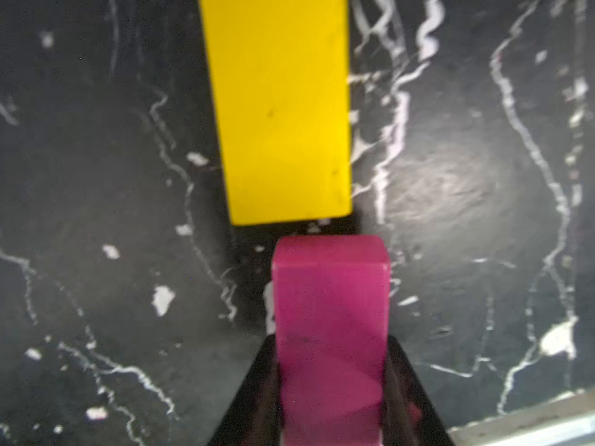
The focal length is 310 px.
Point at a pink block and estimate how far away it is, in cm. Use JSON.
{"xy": [329, 271], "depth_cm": 7.4}
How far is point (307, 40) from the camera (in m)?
0.067
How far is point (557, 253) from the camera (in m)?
0.106
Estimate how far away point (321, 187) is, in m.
0.075
